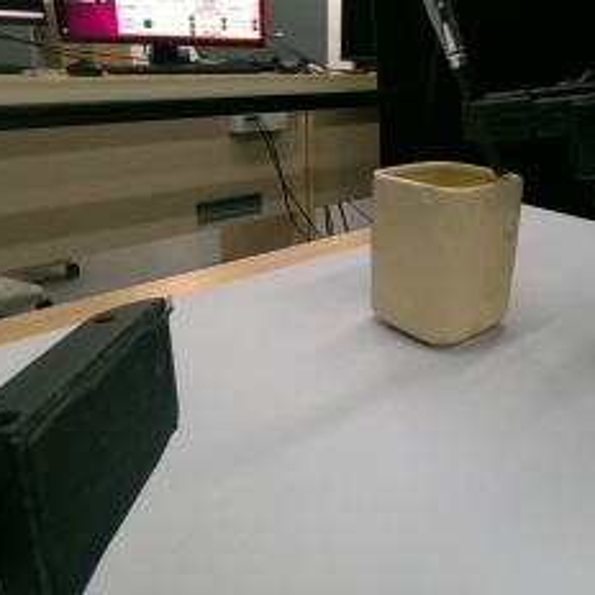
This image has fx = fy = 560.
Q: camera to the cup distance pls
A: 13.1 inches
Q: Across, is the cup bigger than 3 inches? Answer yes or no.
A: yes
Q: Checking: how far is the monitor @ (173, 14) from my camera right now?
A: 64.6 inches
